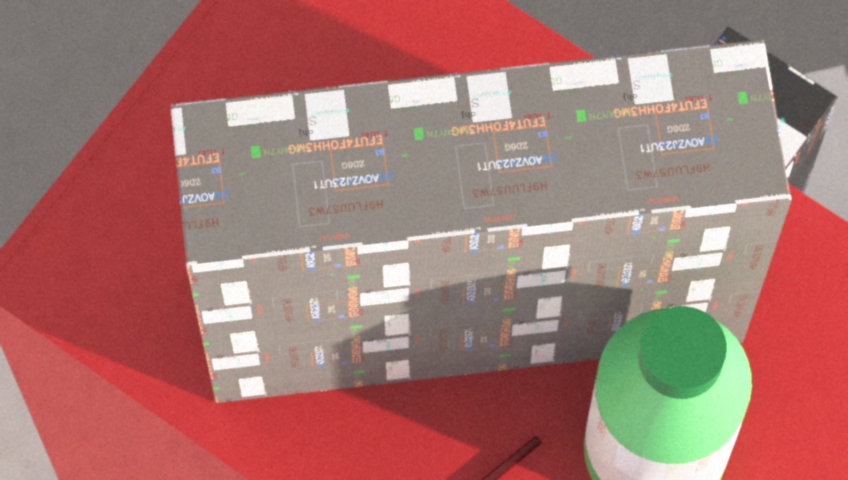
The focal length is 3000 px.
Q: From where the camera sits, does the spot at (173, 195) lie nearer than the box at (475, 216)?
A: no
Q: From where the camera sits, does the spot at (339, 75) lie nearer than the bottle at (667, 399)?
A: no
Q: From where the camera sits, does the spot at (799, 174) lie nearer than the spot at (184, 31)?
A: no
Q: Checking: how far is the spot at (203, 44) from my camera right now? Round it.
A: 122 centimetres
